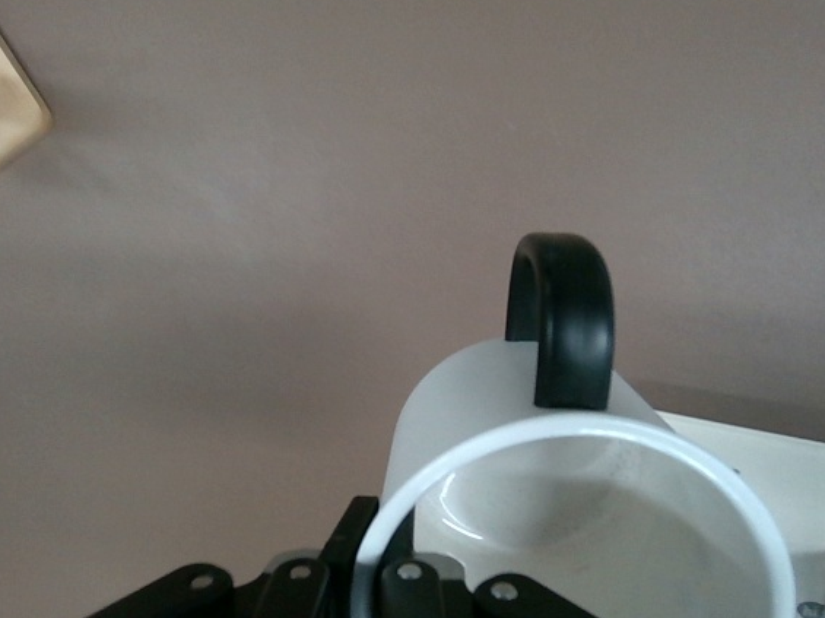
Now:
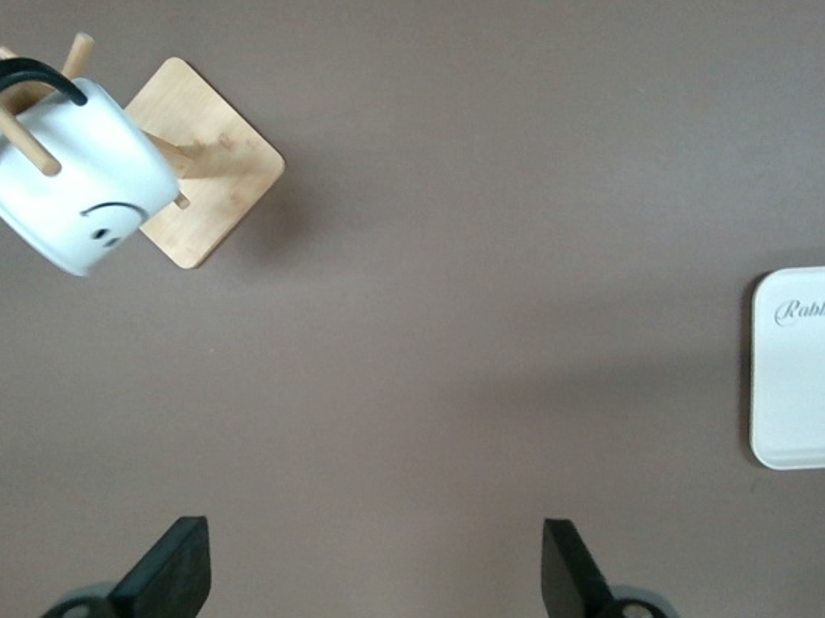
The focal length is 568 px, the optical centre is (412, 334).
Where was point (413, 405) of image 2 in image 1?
[151, 452]
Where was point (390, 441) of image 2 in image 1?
[117, 488]
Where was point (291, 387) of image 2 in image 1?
[15, 393]
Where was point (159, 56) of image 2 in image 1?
out of view
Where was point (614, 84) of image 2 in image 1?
[476, 107]
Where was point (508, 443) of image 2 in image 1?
[255, 529]
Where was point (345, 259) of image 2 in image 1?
[101, 254]
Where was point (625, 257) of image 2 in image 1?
[445, 339]
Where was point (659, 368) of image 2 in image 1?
hidden
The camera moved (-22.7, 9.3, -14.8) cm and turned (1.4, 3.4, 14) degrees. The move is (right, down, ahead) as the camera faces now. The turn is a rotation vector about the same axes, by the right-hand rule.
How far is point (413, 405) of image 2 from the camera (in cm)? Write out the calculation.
Match in image 1: (151, 452)
Lens distortion: small
With the camera's turn undone = (151, 452) rotated by (-1.4, -3.4, -14) degrees = (147, 536)
Parallax in x = 147 - 413 = -266 px
Pixels from centre = 147 - 412 = -265 px
Depth = (focal length * move right - pixels from centre * move ahead) / parallax = (568 * (-22.7) - (-265) * (-14.8)) / (-266) = (-12893.6 - 3922) / (-266) = -16815.6 / (-266) = 63.2 cm
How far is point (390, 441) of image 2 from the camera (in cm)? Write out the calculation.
Match in image 1: (117, 488)
Lens distortion: small
With the camera's turn undone = (117, 488) rotated by (-1.4, -3.4, -14) degrees = (121, 582)
Parallax in x = 121 - 390 = -269 px
Pixels from centre = 121 - 412 = -291 px
Depth = (focal length * move right - pixels from centre * move ahead) / parallax = (568 * (-22.7) - (-291) * (-14.8)) / (-269) = (-12893.6 - 4306.8) / (-269) = -17200.4 / (-269) = 63.9 cm
